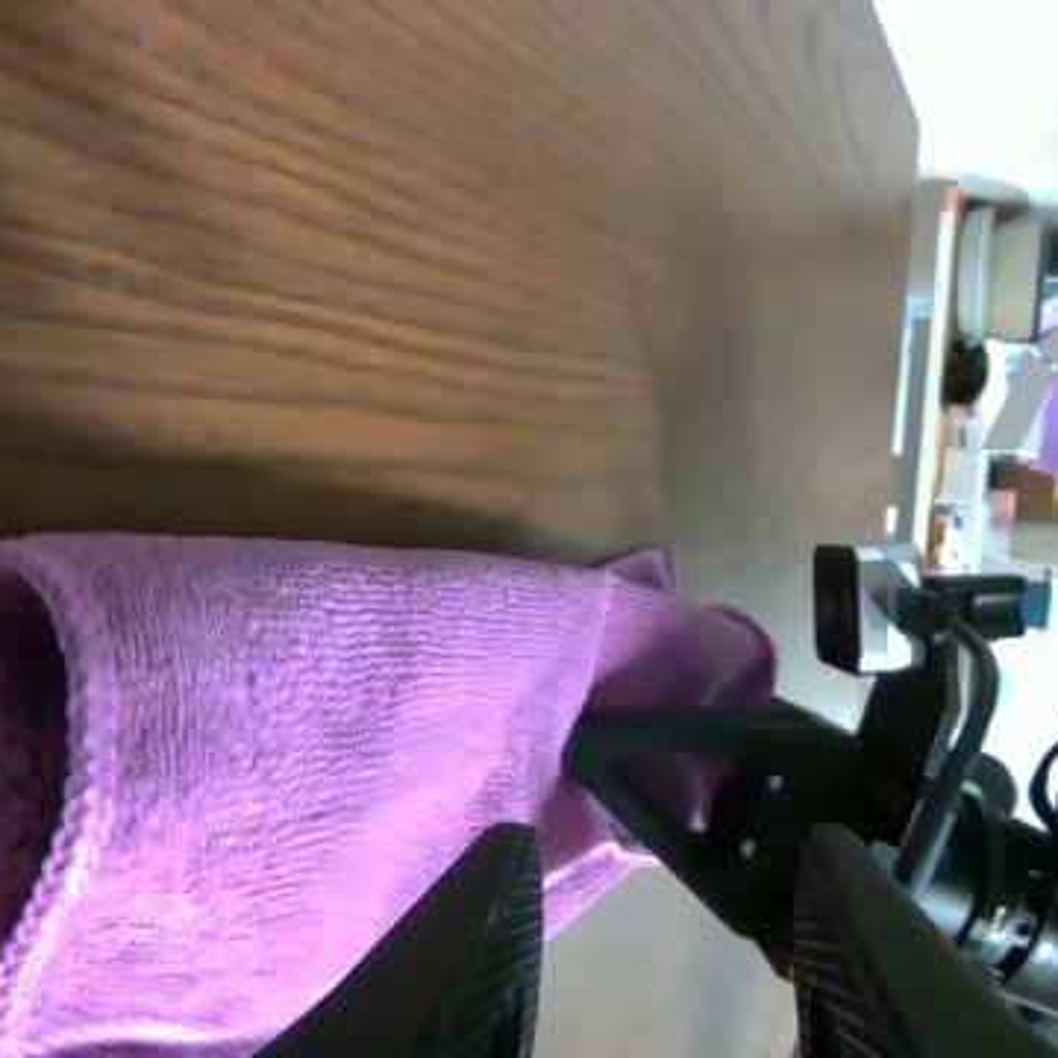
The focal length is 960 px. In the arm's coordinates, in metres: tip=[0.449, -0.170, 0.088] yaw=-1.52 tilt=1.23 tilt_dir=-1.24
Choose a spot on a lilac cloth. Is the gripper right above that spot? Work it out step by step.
Lilac cloth: at (271, 715)
Where the gripper would land: (106, 754)
Error right in the image ≈ 0.031 m
Error up in the image ≈ -0.007 m (measured in the arm's xy plane; from this camera angle, the point appears above the landing spot)
Image right, in the arm's axes = (cos(yaw), sin(yaw)) = (cos(-1.52), sin(-1.52)) = (0.051, -0.999)
Image up, in the arm's axes = (-sin(yaw), cos(yaw)) = (0.999, 0.051)
Move = error right × image right + error up × image up = 0.031 × (0.051, -0.999) + (-0.007) × (0.999, 0.051) = (-0.005, -0.031) m
Target = tip + move = (0.449, -0.170) + (-0.005, -0.031) = (0.444, -0.201) m
Length of the move = √((-0.005)² + (-0.031)²) = 0.031 m
Lined up (within 0.02 m)? 0.031 ≥ 0.02, so no
